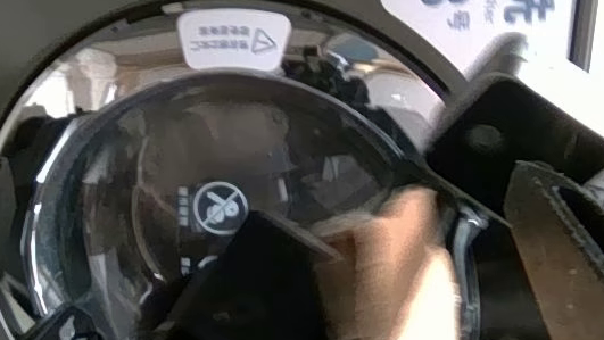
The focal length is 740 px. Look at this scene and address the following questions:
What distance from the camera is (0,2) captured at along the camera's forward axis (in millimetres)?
671

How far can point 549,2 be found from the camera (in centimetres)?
58.3

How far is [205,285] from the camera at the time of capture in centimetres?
19.6

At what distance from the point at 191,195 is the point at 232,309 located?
0.511 metres

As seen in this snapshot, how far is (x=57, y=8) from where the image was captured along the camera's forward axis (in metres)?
0.663

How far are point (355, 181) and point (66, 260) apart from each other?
0.298 metres

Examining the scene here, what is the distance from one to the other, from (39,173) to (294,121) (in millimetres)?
242

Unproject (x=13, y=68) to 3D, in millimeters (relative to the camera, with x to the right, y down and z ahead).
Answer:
(-274, -96, 679)

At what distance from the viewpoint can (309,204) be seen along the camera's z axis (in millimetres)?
670

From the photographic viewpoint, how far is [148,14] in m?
0.649

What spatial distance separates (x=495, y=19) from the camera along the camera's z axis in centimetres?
59.1

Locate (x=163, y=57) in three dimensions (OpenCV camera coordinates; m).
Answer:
(-0.124, -0.099, 0.654)

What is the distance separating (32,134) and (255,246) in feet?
1.798

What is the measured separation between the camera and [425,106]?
61.5 cm

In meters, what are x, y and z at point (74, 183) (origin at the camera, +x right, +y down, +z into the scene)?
(-0.225, 0.013, 0.709)

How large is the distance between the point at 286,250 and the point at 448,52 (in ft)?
1.444

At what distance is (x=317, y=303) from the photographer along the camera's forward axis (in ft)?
0.626
